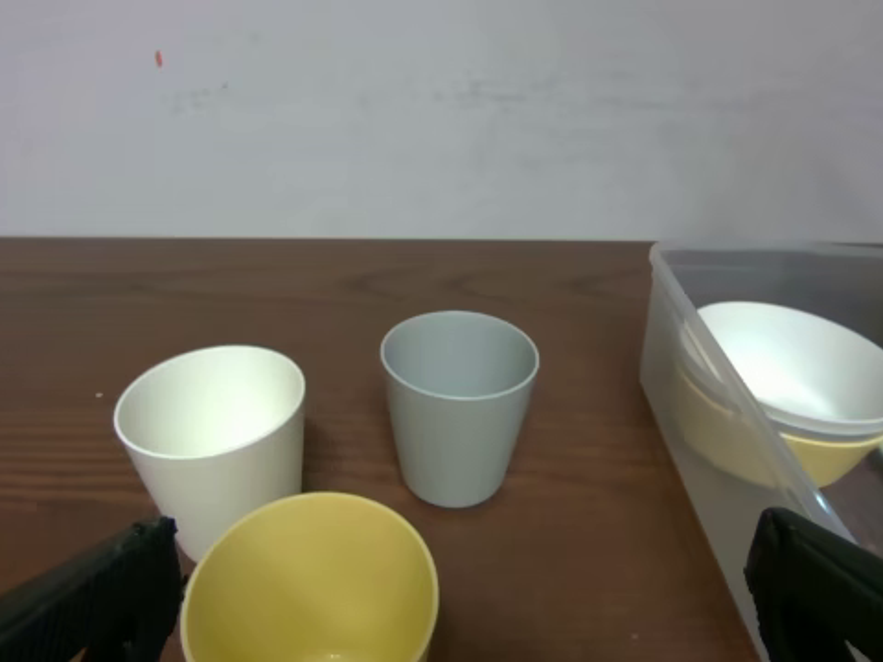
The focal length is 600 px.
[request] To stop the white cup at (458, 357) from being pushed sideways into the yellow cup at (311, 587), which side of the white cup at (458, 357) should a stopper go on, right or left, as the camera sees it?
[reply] left
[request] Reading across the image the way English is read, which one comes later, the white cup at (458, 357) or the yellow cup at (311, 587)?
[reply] the white cup
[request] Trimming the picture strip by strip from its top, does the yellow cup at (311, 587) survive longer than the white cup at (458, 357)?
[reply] yes
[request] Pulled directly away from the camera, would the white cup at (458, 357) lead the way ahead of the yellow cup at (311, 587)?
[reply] yes
